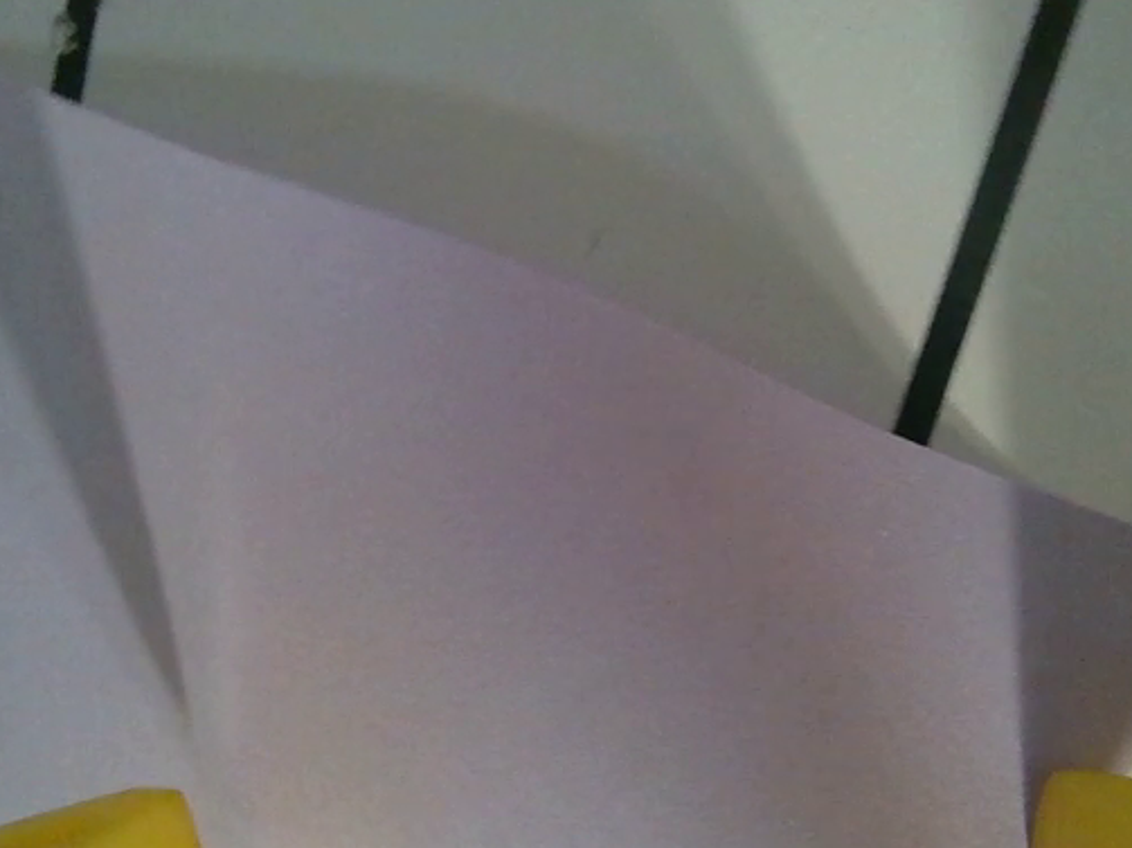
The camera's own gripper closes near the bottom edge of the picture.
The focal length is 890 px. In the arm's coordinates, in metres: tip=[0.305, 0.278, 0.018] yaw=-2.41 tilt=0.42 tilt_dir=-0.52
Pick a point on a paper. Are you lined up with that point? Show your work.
Paper: at (586, 684)
Spot straight below the gripper: (616, 803)
Error right in the picture ~ -0.003 m
Error up in the picture ~ 0.013 m
Picture right, in the arm's axes = (cos(yaw), sin(yaw)) = (cos(-2.41), sin(-2.41)) = (-0.744, -0.668)
Picture up, in the arm's axes = (-sin(yaw), cos(yaw)) = (0.668, -0.744)
Move = error right * picture right + error up * picture up = -0.003 * (-0.744, -0.668) + 0.013 * (0.668, -0.744) = (0.011, -0.008) m
New position = tip + move = (0.305, 0.278) + (0.011, -0.008) = (0.316, 0.270) m
Distance to move = sqrt(0.011**2 + (-0.008)**2) = 0.014 m
Lined up (within 0.02 m)? 0.014 < 0.02, so yes
